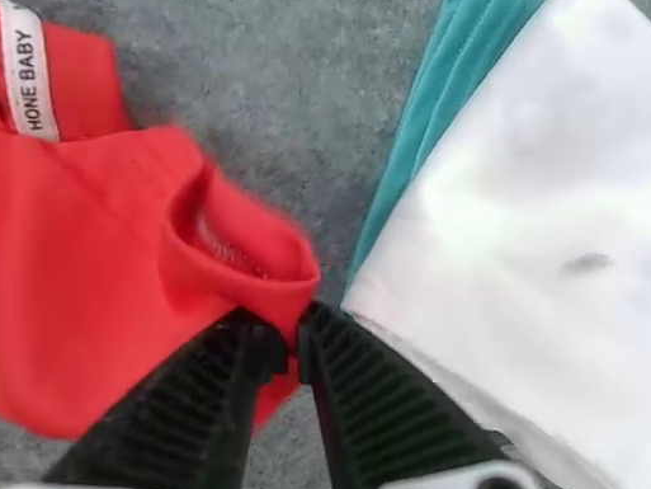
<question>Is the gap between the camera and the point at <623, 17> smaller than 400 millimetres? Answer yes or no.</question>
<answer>Yes</answer>
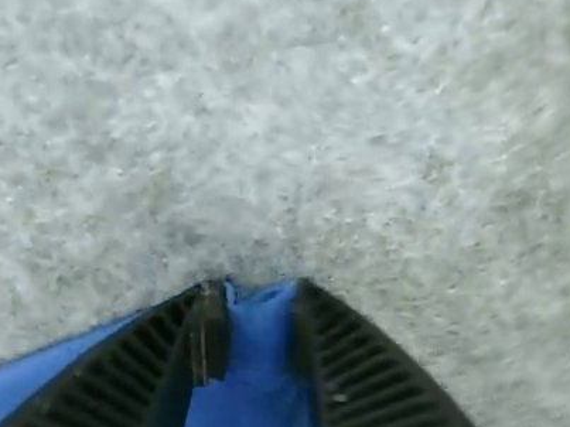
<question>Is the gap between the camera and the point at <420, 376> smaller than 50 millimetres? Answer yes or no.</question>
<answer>No</answer>
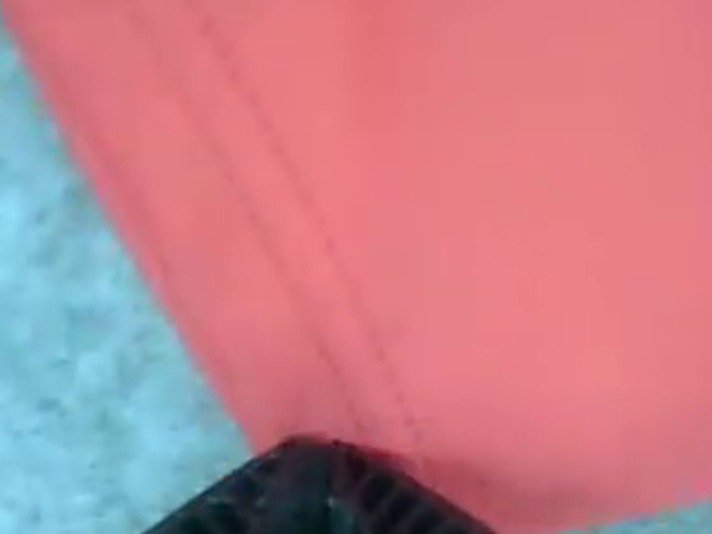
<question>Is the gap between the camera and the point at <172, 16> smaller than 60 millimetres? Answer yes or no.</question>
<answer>No</answer>
